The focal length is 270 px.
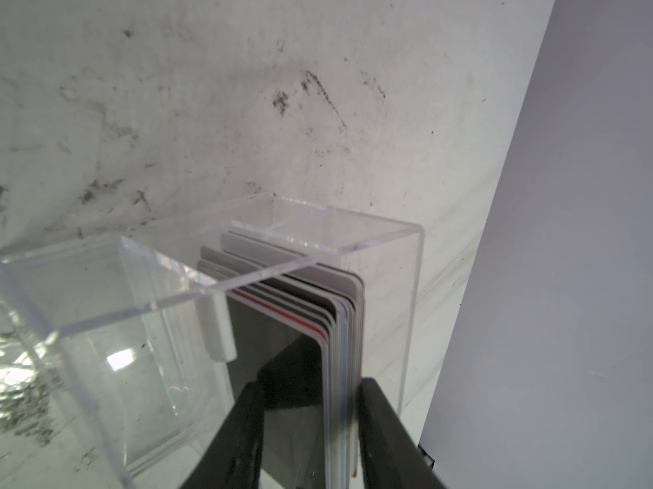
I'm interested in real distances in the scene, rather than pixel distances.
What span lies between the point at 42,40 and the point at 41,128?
21mm

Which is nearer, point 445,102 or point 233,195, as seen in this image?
point 233,195

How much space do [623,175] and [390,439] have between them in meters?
0.35

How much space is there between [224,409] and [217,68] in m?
0.15

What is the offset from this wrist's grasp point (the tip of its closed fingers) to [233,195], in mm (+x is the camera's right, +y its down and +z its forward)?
(-33, -68, 17)

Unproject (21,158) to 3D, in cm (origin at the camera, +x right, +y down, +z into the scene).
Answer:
(-8.5, -2.2, 7.0)

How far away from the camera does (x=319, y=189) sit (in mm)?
142

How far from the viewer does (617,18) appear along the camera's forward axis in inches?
10.49

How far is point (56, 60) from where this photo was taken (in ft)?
0.23

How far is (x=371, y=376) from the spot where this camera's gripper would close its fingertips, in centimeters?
16.5

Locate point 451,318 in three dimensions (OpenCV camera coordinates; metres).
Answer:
(0.141, 0.078, 0.327)

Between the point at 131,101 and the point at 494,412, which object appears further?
the point at 494,412

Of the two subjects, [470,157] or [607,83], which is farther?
[607,83]

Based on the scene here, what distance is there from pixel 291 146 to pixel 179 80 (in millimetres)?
50

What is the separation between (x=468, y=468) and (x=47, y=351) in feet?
1.73

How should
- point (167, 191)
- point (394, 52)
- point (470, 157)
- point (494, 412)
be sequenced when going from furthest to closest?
point (494, 412)
point (470, 157)
point (394, 52)
point (167, 191)

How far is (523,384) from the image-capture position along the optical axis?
35.9 centimetres

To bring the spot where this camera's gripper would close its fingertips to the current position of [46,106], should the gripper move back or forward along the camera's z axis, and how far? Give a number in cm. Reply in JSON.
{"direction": "back", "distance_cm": 2.6}

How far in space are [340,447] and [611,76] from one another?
0.38 meters

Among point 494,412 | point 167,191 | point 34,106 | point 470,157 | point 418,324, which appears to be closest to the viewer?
point 34,106

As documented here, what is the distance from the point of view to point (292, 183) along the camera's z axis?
0.13 meters

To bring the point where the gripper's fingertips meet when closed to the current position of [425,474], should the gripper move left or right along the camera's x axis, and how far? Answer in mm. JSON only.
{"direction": "right", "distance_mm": 27}

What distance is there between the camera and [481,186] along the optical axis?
0.27 metres

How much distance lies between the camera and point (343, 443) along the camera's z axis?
0.297ft

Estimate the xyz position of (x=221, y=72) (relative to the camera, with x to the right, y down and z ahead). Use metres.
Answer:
(-0.038, -0.058, 0.096)

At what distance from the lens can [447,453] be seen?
1.463 feet

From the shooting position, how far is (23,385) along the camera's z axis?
86mm
